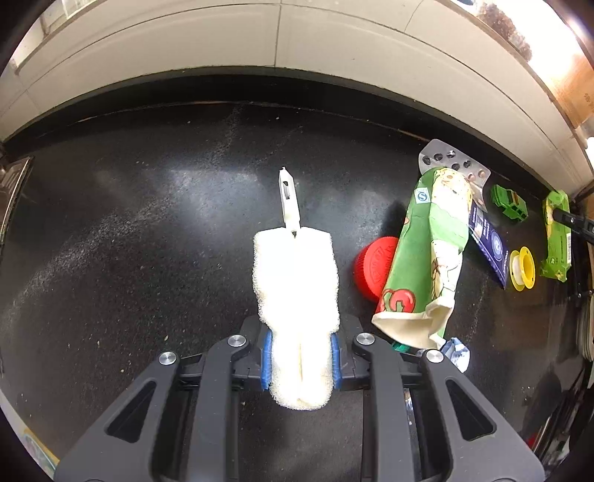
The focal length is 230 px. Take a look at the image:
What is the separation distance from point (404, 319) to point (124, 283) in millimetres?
222

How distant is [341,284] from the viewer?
180 millimetres

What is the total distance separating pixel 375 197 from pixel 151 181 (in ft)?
0.72

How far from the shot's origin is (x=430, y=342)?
12.8 centimetres

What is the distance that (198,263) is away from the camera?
0.559 ft

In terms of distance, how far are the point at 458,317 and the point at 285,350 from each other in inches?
7.61

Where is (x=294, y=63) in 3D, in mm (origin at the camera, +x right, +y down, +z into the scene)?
(-3, -200, 197)

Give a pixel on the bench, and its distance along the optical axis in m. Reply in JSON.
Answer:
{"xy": [130, 240], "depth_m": 0.165}

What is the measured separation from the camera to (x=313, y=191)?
20.2 cm

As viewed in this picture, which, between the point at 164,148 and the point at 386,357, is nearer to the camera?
the point at 386,357

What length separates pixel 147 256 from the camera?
165mm

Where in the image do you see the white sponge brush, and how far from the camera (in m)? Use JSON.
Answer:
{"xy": [296, 297], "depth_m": 0.095}

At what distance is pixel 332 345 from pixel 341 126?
22.9cm

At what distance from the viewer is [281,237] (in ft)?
0.35

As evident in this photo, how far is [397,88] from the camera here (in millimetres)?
207

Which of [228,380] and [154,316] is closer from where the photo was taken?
[228,380]

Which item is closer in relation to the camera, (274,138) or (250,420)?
(250,420)

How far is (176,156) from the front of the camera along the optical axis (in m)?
0.20

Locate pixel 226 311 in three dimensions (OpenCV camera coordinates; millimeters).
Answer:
(-54, 52, 163)
